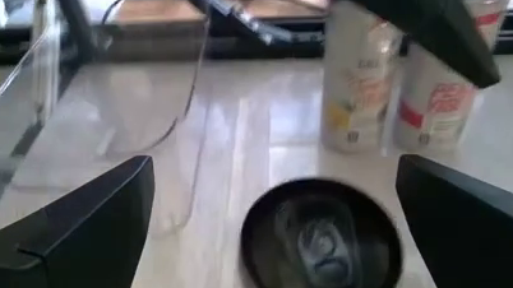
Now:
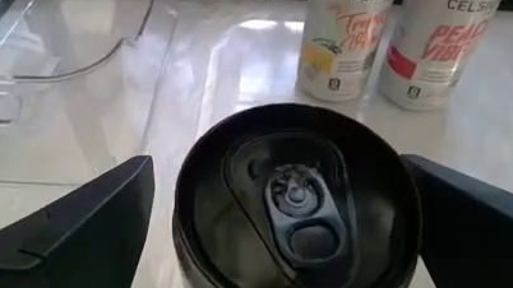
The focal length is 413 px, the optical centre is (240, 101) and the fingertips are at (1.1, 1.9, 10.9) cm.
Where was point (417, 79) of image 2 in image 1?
[426, 128]
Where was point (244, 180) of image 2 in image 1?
[284, 232]
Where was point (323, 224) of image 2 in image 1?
[337, 262]
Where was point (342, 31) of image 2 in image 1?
[354, 93]
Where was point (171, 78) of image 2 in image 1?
[212, 137]
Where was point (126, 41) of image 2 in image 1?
[178, 120]
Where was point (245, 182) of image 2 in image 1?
[285, 233]
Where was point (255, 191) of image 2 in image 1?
[291, 239]
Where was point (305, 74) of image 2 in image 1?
[327, 128]
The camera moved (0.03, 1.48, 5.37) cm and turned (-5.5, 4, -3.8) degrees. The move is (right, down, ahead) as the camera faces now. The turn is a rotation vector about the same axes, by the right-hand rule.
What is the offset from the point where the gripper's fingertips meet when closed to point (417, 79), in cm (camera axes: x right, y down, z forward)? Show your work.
In image 1: (426, 128)
Lens distortion: small
Without the rotation = (426, 128) rotated by (5.5, -4, 3.8) degrees = (391, 99)
Shift in x = 391 − 417 = -26 px
Pixels from centre = 391 − 240 = 151 px
Depth = (focal length × move right − pixels from centre × move ahead) / shift = (413 × 0.03 − 151 × 5.37) / (-26) = (12.39 − 810.87) / (-26) = -798.48 / (-26) = 30.7 cm
Right of the camera = (x − centre x) × depth / focal length = (417 − 240) × 30.7 / 413 = 13.2 cm
Down from the camera = (y − centre y) × depth / focal length = (79 − 101) × 30.7 / 413 = -1.6 cm
From the fingertips = (right, down, depth) − fingertips = (13.2, -1.6, 30.7) − (1.1, 1.9, 10.9) = (12.1, -3.5, 19.8) cm
If I closed now, would that point be between the fingertips? no
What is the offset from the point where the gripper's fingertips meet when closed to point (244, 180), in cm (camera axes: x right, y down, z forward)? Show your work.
In image 1: (284, 232)
Lens distortion: small, but the point shifts too little to triangulate reliably
Depth ≈ 9.9 cm
Right of the camera = (x − centre x) × depth / focal length = (244 − 240) × 9.9 / 413 = 0.1 cm
Down from the camera = (y − centre y) × depth / focal length = (180 − 101) × 9.9 / 413 = 1.9 cm
From the fingertips = (right, down, depth) − fingertips = (0.1, 1.9, 9.9) − (1.1, 1.9, 10.9) = (-1.0, 0.0, -1.0) cm
If I closed now, would that point be between the fingertips? yes
